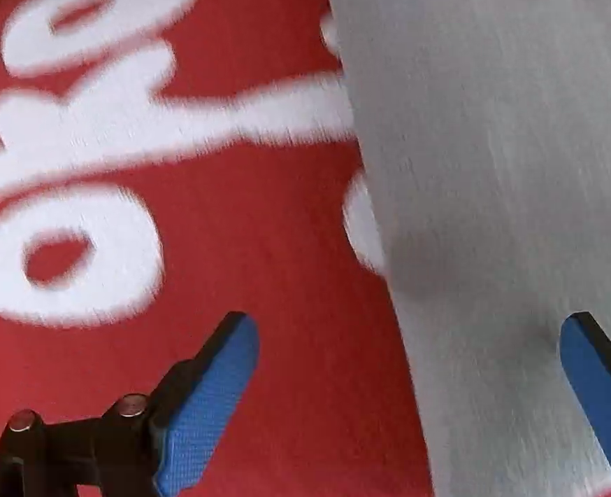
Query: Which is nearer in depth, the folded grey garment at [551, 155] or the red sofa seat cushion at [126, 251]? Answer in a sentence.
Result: The folded grey garment is in front.
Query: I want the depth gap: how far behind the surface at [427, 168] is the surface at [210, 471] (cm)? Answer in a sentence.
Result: The surface at [210, 471] sits 4.4 centimetres further back.
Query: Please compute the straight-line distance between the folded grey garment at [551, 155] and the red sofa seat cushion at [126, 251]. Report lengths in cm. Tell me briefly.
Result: Roughly 17.3 centimetres in a straight line.
